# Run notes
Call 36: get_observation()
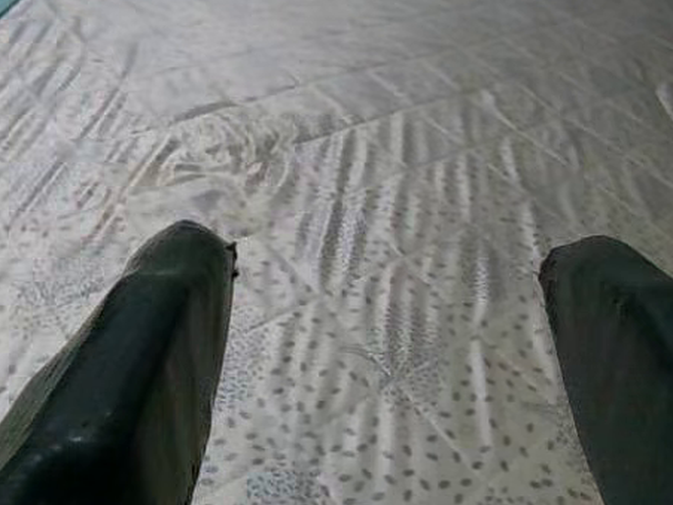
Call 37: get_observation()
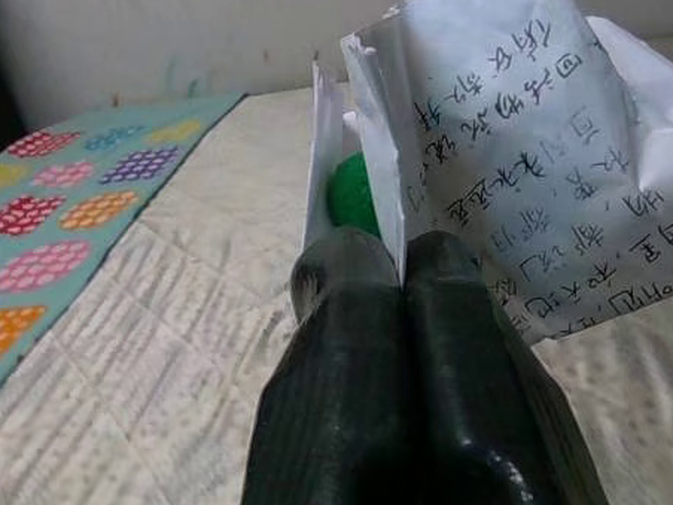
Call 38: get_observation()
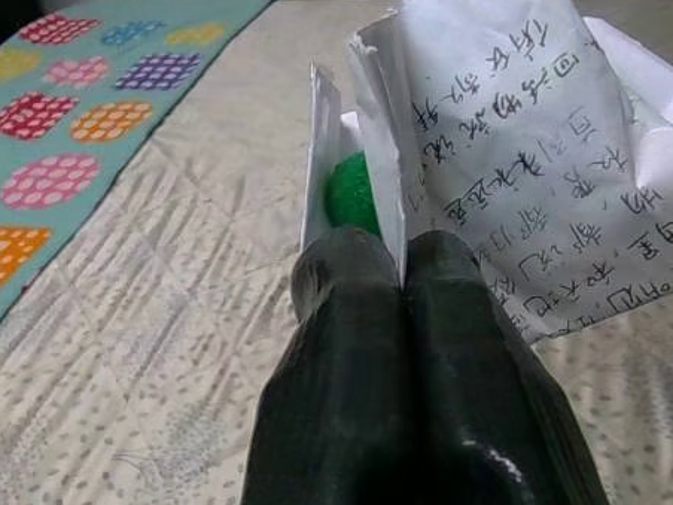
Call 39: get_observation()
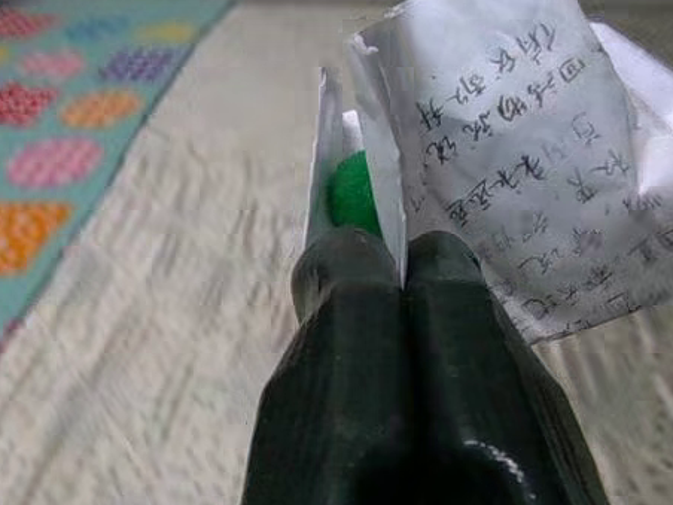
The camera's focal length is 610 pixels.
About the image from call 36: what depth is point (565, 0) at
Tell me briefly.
It's about 1.053 metres away.
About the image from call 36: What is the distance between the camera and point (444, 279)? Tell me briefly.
The depth is 0.569 metres.
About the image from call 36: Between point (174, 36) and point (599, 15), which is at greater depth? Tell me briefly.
Point (599, 15) is the farther one.
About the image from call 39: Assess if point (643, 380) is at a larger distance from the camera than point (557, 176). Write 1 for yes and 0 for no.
1
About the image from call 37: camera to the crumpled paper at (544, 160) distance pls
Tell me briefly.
Close to 0.112 metres.
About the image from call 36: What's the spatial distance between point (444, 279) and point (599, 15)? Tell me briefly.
I get 0.725 metres.
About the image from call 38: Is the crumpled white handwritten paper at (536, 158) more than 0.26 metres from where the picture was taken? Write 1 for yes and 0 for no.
0
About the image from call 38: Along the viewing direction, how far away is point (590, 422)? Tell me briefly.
Roughly 0.464 metres.
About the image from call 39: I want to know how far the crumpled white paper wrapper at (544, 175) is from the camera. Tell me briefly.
The crumpled white paper wrapper at (544, 175) sits about 0.117 metres away.
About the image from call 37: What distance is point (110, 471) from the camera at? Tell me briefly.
The depth is 0.490 metres.
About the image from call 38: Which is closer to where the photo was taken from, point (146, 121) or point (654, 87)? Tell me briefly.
That's point (654, 87).
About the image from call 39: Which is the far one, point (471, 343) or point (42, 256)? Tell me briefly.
Point (42, 256), it's more distant.
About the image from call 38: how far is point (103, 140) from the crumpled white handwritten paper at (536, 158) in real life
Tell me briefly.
I'd say 0.865 metres.
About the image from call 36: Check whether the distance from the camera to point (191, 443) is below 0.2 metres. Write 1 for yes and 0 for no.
1
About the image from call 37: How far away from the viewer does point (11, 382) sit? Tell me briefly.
Depth: 0.621 metres.
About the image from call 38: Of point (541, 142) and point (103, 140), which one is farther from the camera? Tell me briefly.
Point (103, 140) is the more distant one.
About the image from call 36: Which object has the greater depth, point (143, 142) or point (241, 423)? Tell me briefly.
The farther one is point (143, 142).
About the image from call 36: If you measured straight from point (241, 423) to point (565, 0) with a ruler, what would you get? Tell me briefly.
Just about 0.956 metres.
